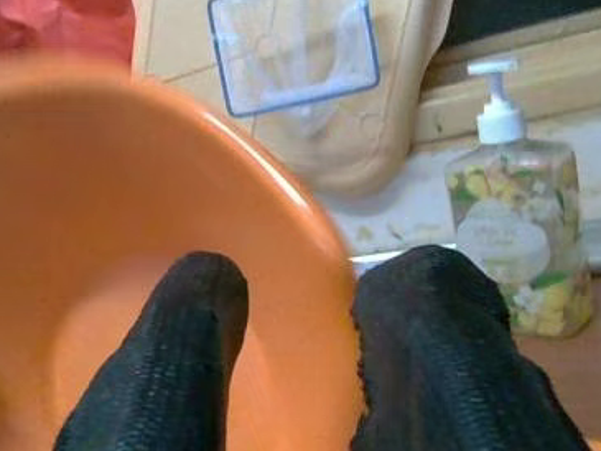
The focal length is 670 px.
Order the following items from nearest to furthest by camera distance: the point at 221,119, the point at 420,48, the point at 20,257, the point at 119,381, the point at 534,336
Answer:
the point at 119,381, the point at 221,119, the point at 20,257, the point at 534,336, the point at 420,48

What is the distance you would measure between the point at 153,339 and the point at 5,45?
0.695 meters

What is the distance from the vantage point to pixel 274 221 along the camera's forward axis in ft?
0.450

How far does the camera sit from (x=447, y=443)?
6.2 cm

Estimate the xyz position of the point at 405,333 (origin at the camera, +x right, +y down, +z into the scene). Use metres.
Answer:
(0.012, 0.012, 0.076)

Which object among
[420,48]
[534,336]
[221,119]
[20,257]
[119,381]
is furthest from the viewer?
[420,48]

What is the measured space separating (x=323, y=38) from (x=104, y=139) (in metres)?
0.375

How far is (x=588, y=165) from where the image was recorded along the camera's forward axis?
0.538 meters

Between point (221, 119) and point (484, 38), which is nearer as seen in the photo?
point (221, 119)

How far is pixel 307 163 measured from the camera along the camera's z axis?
57.9 cm

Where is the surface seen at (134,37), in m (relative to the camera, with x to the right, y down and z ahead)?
(-0.164, -0.185, 0.635)

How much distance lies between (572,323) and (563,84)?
0.202 metres

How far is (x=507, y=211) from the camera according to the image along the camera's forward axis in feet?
1.428

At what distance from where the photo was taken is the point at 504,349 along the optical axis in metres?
0.070

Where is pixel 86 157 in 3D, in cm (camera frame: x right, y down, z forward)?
(-6.3, -2.0, 18.8)

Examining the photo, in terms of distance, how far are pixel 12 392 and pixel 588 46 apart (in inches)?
19.99

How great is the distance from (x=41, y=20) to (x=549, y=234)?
525 millimetres

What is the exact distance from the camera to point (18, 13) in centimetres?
65.7

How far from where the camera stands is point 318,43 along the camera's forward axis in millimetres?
527

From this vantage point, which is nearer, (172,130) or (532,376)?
(532,376)

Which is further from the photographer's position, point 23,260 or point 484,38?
point 484,38

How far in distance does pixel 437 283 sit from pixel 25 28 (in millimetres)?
685

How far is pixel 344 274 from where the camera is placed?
120mm
